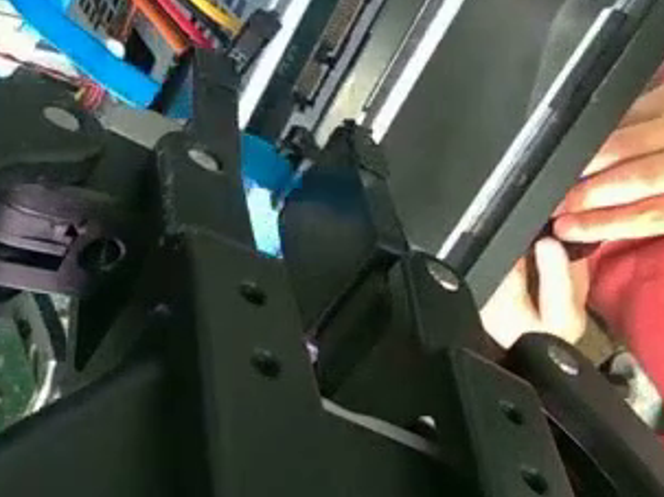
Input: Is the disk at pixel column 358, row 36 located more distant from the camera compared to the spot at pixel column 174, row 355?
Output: yes
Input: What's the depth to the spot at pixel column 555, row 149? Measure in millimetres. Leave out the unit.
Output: 255
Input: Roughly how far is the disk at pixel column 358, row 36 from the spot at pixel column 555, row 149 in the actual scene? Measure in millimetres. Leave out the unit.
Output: 71
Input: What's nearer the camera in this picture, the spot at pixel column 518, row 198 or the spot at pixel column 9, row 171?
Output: spot at pixel column 9, row 171
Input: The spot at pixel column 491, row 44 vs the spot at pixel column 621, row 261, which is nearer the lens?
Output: spot at pixel column 491, row 44
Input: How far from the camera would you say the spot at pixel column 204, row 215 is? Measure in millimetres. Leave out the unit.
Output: 108
